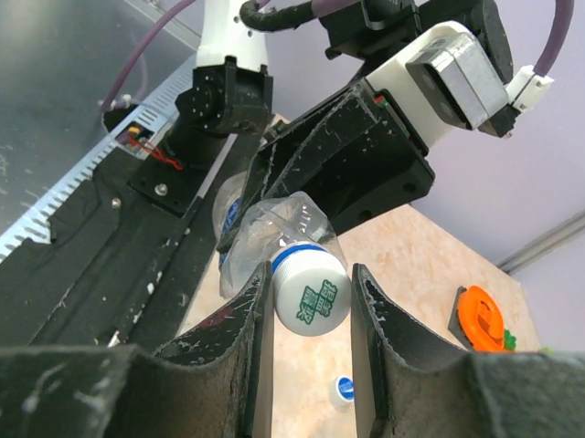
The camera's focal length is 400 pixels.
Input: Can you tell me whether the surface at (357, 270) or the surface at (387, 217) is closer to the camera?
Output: Of the surface at (357, 270) and the surface at (387, 217), nearest the camera position is the surface at (357, 270).
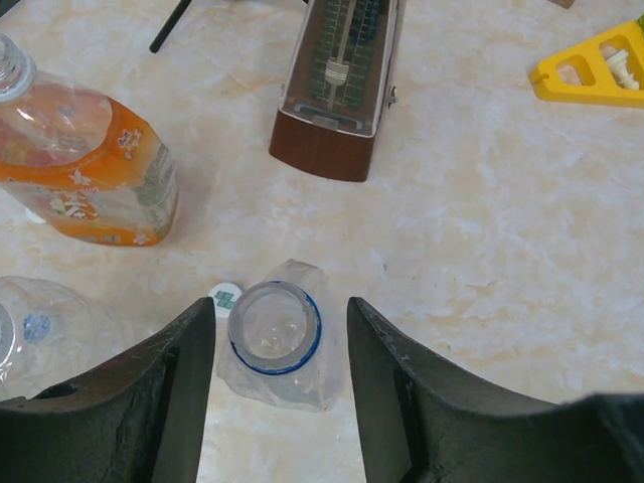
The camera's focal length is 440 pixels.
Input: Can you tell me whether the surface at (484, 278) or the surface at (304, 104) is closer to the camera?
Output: Of the surface at (484, 278) and the surface at (304, 104), nearest the camera position is the surface at (304, 104).
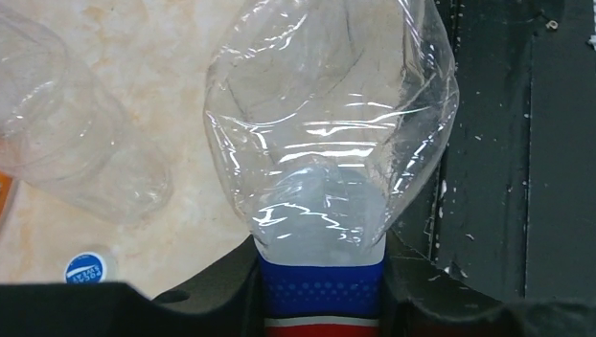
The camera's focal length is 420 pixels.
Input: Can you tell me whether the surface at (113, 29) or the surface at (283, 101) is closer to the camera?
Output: Of the surface at (113, 29) and the surface at (283, 101), nearest the camera position is the surface at (283, 101).
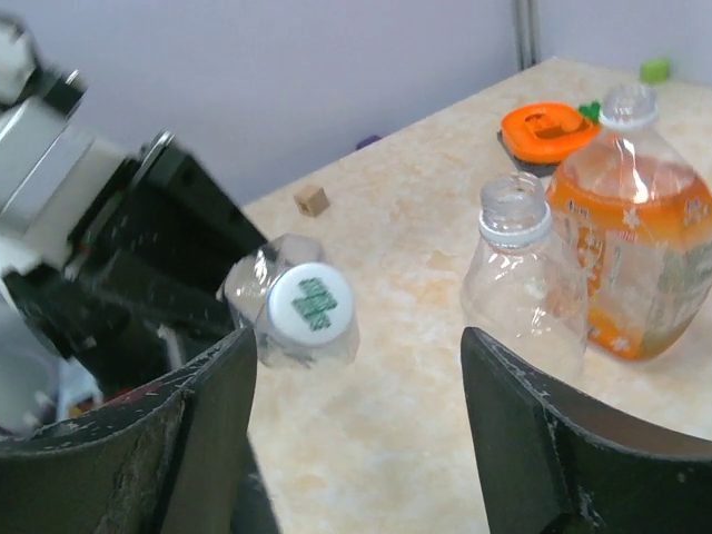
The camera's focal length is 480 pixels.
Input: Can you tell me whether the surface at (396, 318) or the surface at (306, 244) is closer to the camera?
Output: Of the surface at (396, 318) and the surface at (306, 244), nearest the camera position is the surface at (306, 244).
